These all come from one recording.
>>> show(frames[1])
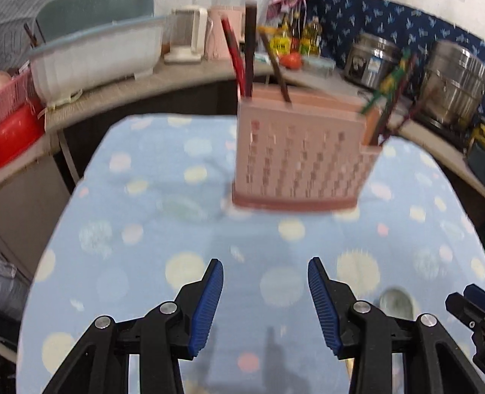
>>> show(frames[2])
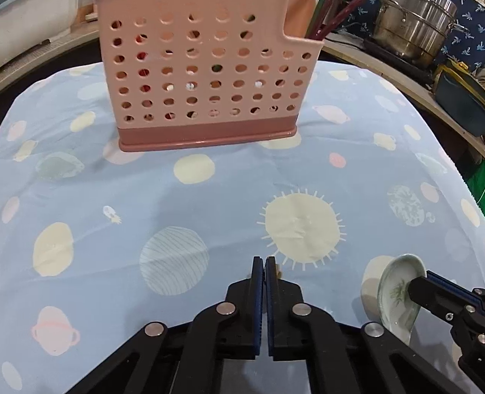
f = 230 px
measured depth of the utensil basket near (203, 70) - 6.2 in
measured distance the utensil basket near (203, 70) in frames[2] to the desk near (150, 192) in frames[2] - 4.1 in
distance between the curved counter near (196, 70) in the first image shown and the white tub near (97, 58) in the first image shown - 12.5 in
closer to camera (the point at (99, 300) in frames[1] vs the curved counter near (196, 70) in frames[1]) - The point at (99, 300) in frames[1]
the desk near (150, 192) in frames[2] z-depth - 6.9 in
